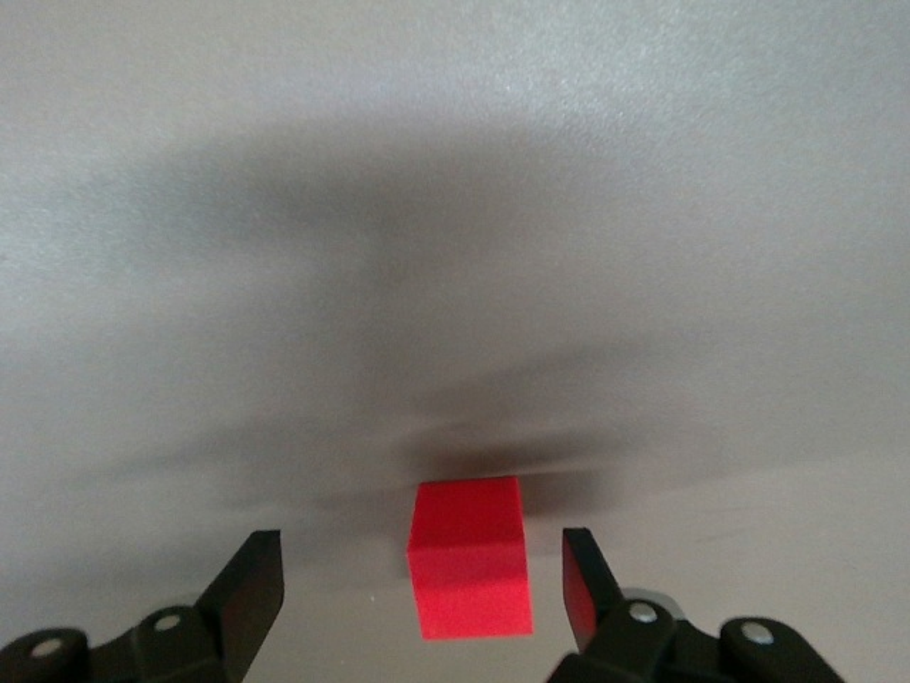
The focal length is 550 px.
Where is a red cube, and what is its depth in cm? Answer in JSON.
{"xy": [465, 547], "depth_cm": 16.2}
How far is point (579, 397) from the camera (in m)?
0.178
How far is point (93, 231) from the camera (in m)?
0.165
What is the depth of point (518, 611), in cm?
16.7
